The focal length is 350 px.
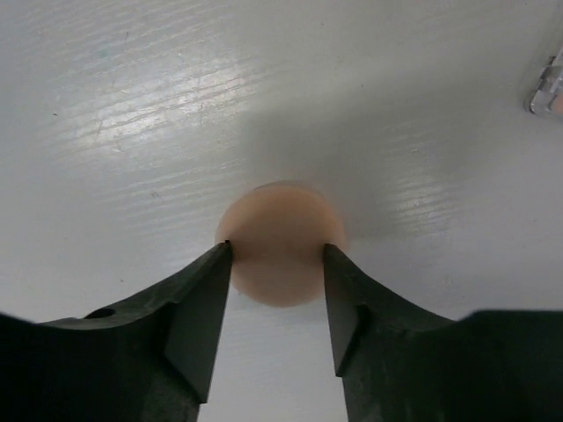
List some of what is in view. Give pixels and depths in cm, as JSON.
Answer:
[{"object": "bare peach puff", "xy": [280, 264], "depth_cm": 15.5}]

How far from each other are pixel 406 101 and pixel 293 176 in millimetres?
55

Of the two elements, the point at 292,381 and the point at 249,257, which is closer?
the point at 249,257

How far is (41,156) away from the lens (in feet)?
0.50

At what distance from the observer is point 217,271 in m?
0.12

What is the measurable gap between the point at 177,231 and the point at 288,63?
90 mm

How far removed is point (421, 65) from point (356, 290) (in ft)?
0.30

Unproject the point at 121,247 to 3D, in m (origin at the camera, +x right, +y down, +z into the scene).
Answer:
(-0.081, 0.019, 0.167)

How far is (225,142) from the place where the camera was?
0.480 ft

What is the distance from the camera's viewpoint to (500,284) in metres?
0.17

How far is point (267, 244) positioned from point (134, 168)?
68 millimetres

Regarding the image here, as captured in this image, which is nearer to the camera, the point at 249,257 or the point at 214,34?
the point at 214,34

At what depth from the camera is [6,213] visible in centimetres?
16.3

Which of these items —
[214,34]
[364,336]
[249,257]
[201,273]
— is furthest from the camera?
[249,257]

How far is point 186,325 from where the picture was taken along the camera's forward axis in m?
0.09

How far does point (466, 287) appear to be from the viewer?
0.17 m

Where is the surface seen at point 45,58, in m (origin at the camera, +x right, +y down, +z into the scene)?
(-0.098, -0.060, 0.137)

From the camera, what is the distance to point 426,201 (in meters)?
0.15
